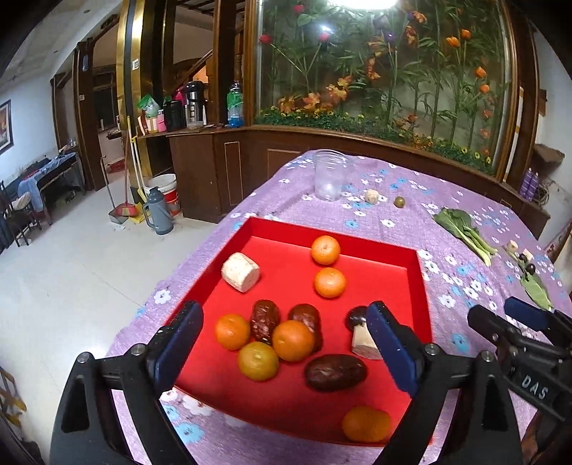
To approach the small green fruit near (399,201) from the side away from the pale cut chunk, do I come in from the right or left, in the camera view? -> right
To make the pale cut chunk bump the small green fruit near (399,201) by a sideways shove, should the shove go leftward or rightward, as the camera sees it? -> rightward
A crop window starts centred on the image; to bring it closer to the red tray near (422,286), should it slide right or left? -> right
If a portrait-mode effect kept the foreground crisp and blurred the background, which of the pale cut chunk or the small green fruit near (399,201) would end up blurrier? -> the small green fruit
Which direction should the pale cut chunk be pushed, toward the camera or away from the camera, so it ends up the same distance from the lens as the small green fruit near (399,201)? -> away from the camera
